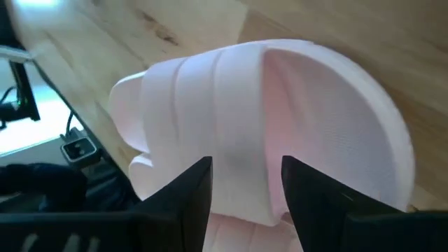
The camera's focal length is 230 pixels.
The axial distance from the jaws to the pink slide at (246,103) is 0.3 in.
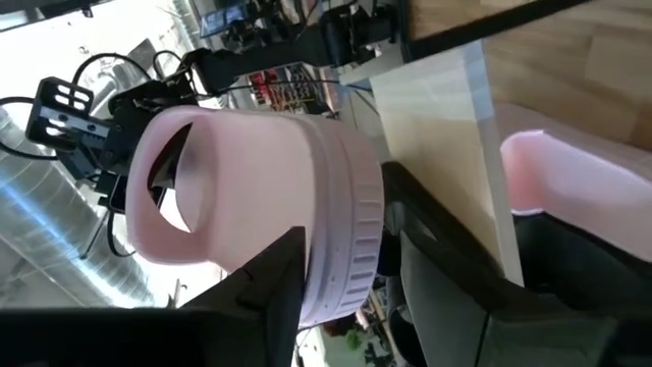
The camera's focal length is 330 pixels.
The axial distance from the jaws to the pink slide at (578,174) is 7.0 in.
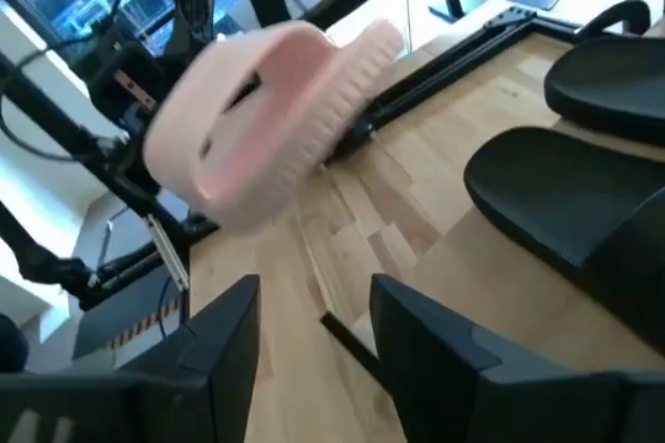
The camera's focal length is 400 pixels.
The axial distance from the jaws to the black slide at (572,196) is 6.0 in.
